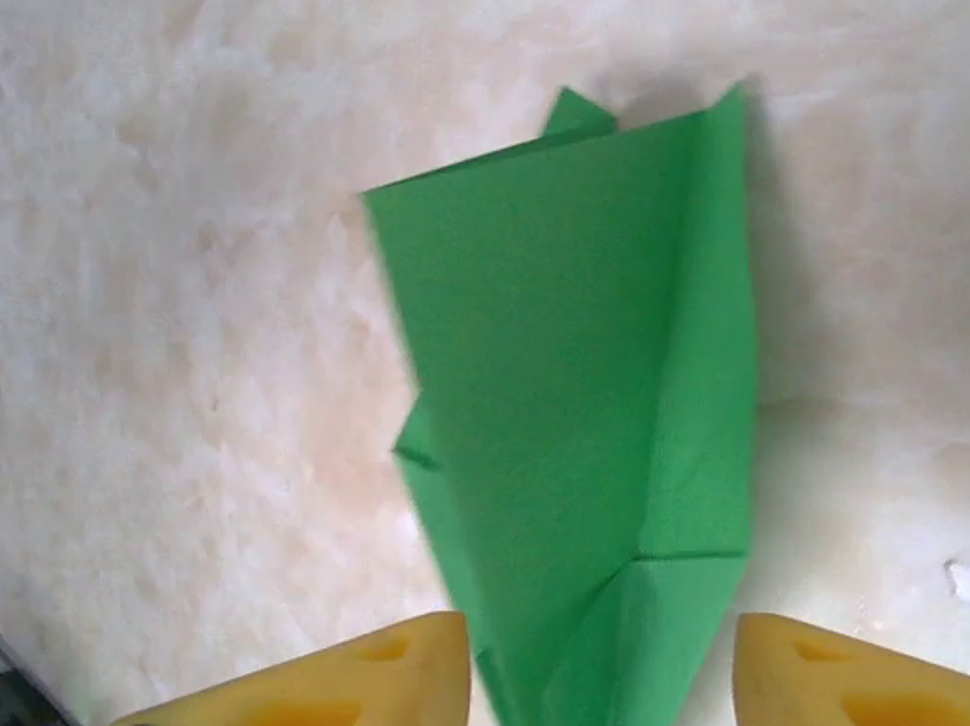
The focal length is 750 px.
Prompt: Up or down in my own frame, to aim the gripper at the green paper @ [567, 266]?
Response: Up.

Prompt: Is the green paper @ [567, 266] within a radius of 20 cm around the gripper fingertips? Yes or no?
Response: Yes.

